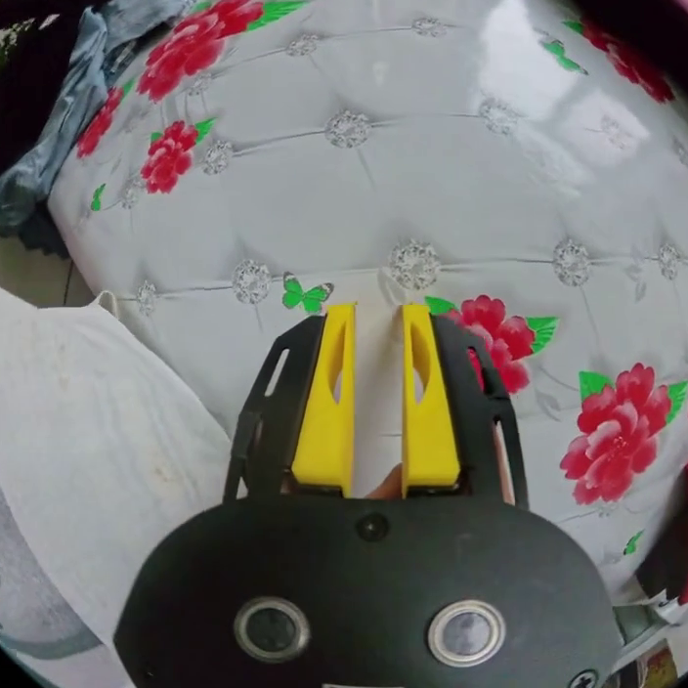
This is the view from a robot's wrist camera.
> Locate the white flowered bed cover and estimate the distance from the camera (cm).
column 419, row 129, 18.5 centimetres
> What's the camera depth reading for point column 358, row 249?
around 21.2 centimetres
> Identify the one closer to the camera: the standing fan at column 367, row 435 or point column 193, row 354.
This image doesn't seem to have a standing fan in it.
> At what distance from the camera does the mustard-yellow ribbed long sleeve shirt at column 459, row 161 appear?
I can't see the mustard-yellow ribbed long sleeve shirt here.
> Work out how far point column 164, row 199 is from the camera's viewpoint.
around 24.5 centimetres
